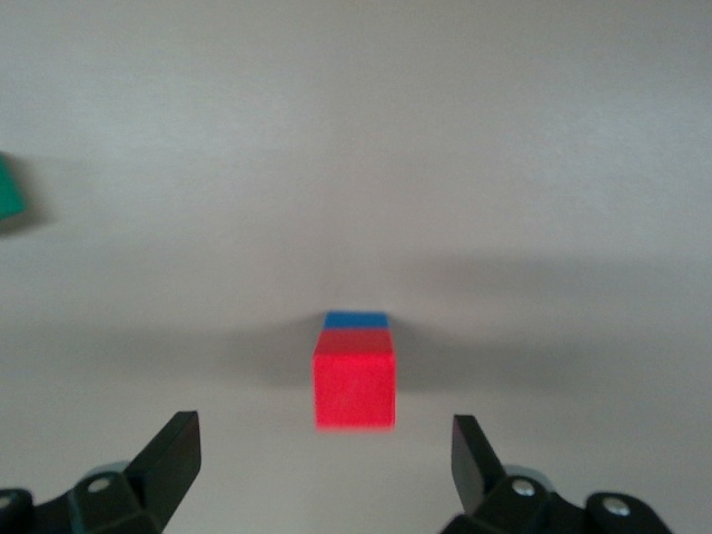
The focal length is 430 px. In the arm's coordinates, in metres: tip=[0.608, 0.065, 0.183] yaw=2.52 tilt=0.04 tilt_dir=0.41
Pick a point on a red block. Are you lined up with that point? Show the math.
Red block: at (354, 361)
Going straight down, the gripper lands at: (346, 318)
Gap right in the picture ≈ 0.007 m
Gap up in the picture ≈ -0.008 m
Picture right, in the arm's axes = (cos(yaw), sin(yaw)) = (cos(2.52), sin(2.52)) = (-0.813, 0.582)
Picture up, in the arm's axes = (-sin(yaw), cos(yaw)) = (-0.582, -0.813)
Move = gap right * picture right + gap up * picture up = 0.007 * (-0.813, 0.582) + (-0.008) * (-0.582, -0.813) = (-0.001, 0.011) m
Target = tip + move = (0.608, 0.065) + (-0.001, 0.011) = (0.607, 0.076) m
Distance to move = sqrt((-0.001)^2 + 0.011^2) = 0.011 m
Lined up (within 0.02 m)? 0.011 < 0.02, so yes
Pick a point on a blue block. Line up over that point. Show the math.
Blue block: at (337, 319)
Going straight down, the gripper lands at: (346, 318)
Gap right in the picture ≈ -0.006 m
Gap up in the picture ≈ -0.003 m
Picture right, in the arm's axes = (cos(yaw), sin(yaw)) = (cos(2.52), sin(2.52)) = (-0.813, 0.582)
Picture up, in the arm's axes = (-sin(yaw), cos(yaw)) = (-0.582, -0.813)
Move = gap right * picture right + gap up * picture up = -0.006 * (-0.813, 0.582) + (-0.003) * (-0.582, -0.813) = (0.007, -0.001) m
Target = tip + move = (0.608, 0.065) + (0.007, -0.001) = (0.615, 0.064) m
Distance to move = sqrt(0.007^2 + (-0.001)^2) = 0.007 m
Lined up to begin with (within 0.02 m)? 0.007 < 0.02, so yes
